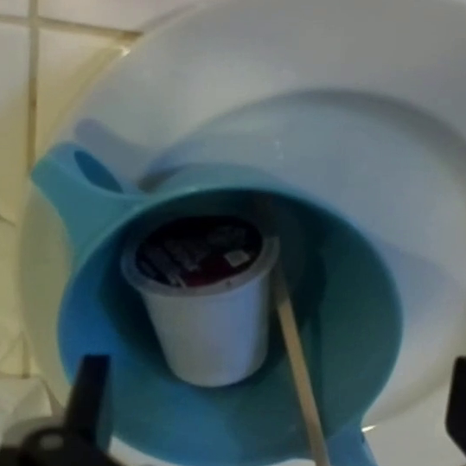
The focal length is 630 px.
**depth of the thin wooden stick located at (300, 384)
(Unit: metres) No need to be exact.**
approximately 0.20 metres

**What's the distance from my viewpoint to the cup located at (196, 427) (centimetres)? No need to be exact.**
approximately 21 centimetres

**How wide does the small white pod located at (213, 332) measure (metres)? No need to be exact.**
approximately 0.04 metres

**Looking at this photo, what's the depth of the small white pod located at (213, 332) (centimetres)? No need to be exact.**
approximately 19 centimetres

